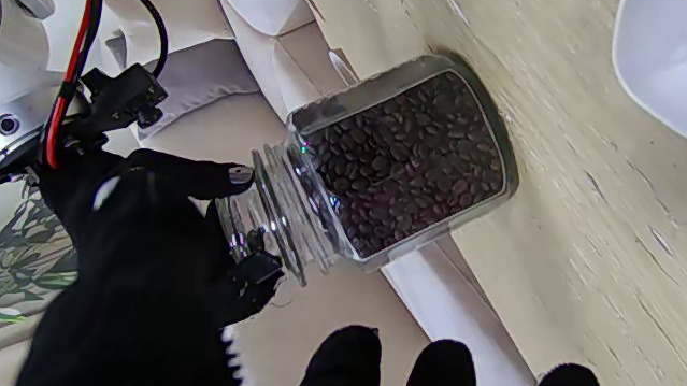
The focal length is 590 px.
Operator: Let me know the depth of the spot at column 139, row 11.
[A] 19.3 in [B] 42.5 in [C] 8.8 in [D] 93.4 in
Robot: B
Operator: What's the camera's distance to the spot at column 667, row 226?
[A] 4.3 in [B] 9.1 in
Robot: B
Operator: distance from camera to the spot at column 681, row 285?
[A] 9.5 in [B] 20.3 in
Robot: A
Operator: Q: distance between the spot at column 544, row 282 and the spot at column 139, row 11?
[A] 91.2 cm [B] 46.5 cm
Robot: A
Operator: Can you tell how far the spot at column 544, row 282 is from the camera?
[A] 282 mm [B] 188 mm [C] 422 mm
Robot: C
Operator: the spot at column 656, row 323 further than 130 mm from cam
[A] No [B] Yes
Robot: B
